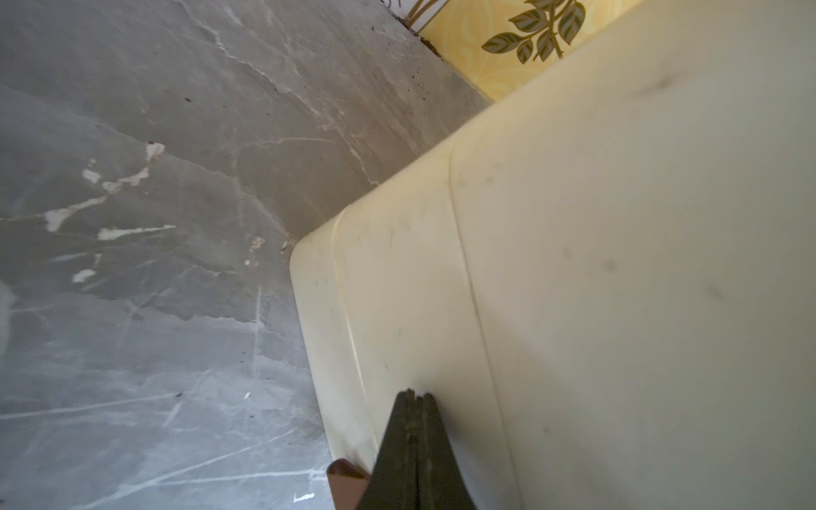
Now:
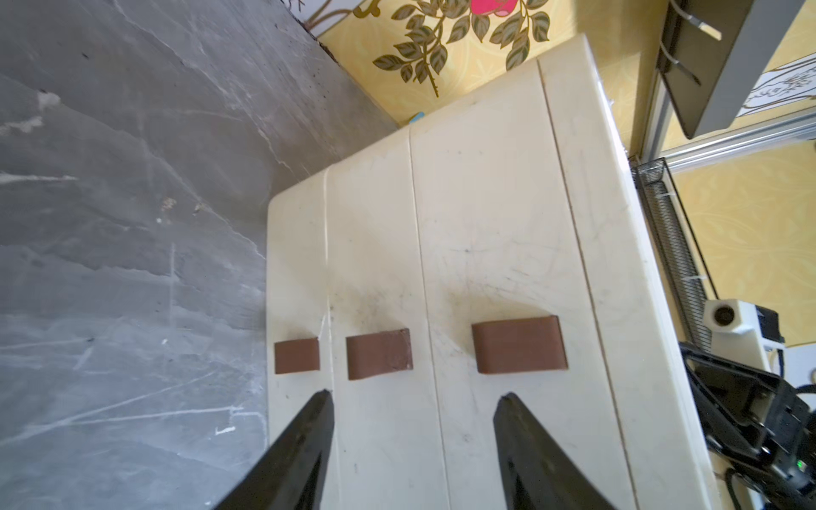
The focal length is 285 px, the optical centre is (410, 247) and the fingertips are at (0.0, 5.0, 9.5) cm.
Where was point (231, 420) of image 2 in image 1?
[310, 486]
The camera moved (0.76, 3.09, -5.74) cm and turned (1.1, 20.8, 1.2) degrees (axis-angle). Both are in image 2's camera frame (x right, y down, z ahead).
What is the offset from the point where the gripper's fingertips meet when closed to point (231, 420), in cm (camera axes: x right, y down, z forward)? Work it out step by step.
In image 1: (310, 486)
Lens distortion: small
Without the rotation = (310, 486) rotated by (-1.1, -20.8, -1.2) degrees = (173, 557)
Disparity in y = 557 − 420 = 137 px
Pixels from centre = 557 − 247 = 310 px
Depth = (focal length × move down − pixels from centre × move ahead) ÷ disparity = (285 × 3.09 − 310 × (-5.74)) ÷ 137 = (880.65 − (-1779.4)) ÷ 137 = 2660.05 ÷ 137 = 19.4 cm
Right of the camera ≈ -12.2 cm
Down from the camera ≈ 11.1 cm
From the fingertips = (right, down, depth) − fingertips = (-12.2, 11.1, 19.4) − (0.0, 5.0, 9.5) = (-12.2, 6.1, 9.9) cm
If I closed now, would that point be between the fingertips? no
